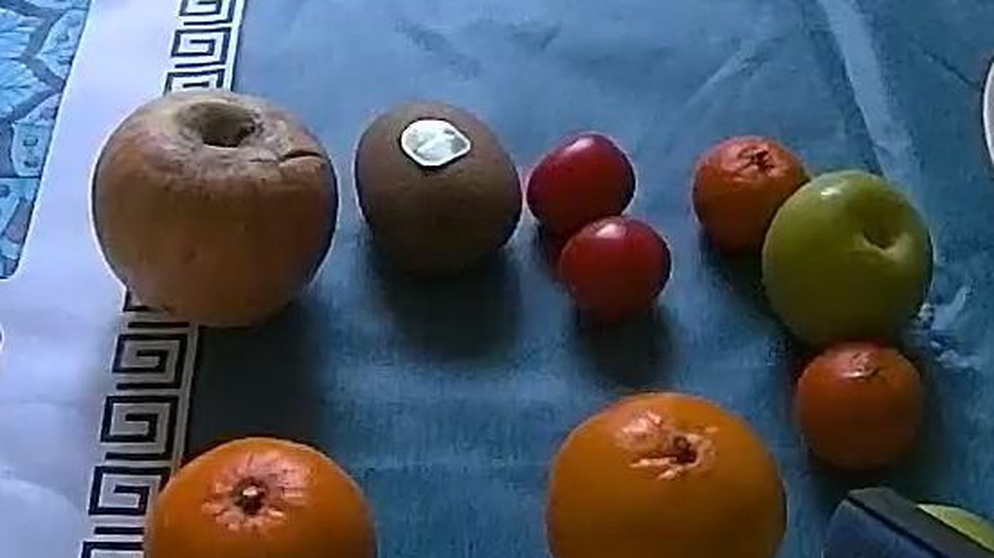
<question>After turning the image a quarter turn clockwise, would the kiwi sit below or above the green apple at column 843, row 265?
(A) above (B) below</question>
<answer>A</answer>
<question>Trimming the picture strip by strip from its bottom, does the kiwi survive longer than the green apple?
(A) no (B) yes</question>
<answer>B</answer>
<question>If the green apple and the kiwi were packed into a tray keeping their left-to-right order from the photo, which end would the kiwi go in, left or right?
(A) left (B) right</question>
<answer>A</answer>
